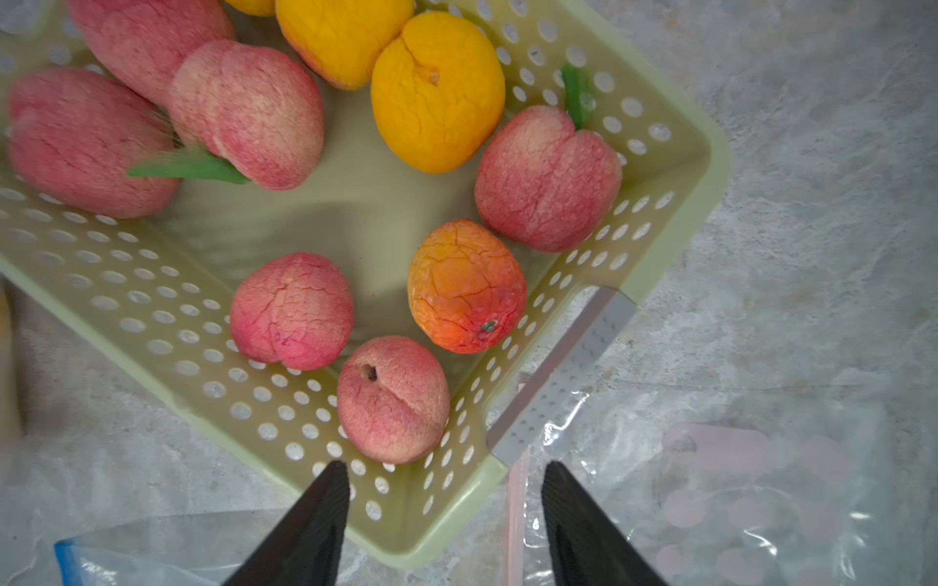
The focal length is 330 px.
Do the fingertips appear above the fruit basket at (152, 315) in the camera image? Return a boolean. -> False.
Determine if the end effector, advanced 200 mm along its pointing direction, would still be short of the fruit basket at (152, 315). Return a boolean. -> false
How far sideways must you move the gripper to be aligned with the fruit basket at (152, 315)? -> 144 mm to the left to line up with the fruit basket at (152, 315).
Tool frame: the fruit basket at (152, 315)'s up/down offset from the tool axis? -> It's 8 mm up.
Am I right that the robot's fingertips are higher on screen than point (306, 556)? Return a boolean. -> True.
